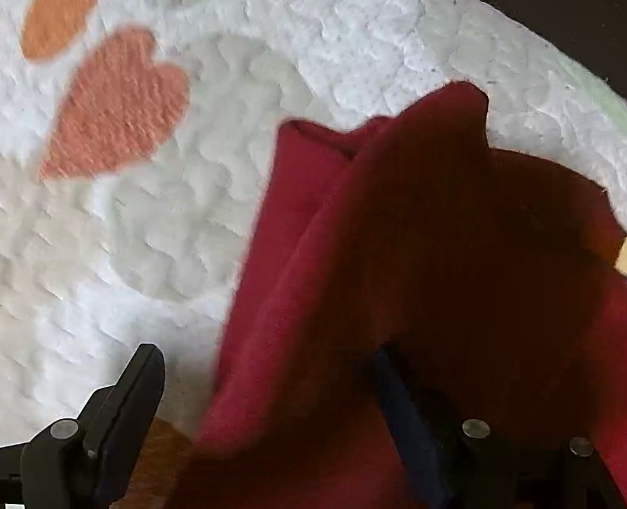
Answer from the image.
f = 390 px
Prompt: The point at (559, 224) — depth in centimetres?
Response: 13.9 centimetres

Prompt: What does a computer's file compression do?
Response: File compression makes files smaller so they take up less storage space and can be sent faster.

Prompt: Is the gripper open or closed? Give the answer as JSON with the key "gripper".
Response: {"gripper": "open"}

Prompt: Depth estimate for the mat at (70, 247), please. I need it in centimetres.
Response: 14.9 centimetres

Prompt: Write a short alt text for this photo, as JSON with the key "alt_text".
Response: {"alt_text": "Dark red fabric lying on a white quilted surface with a heart pattern, with black gripper fingers at the bottom edge"}

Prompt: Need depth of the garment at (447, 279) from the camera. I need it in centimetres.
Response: 12.7 centimetres

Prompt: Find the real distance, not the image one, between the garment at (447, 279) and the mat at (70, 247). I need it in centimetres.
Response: 15.7 centimetres

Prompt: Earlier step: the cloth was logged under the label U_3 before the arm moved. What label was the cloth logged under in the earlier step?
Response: The cloth was logged under the label U_3.

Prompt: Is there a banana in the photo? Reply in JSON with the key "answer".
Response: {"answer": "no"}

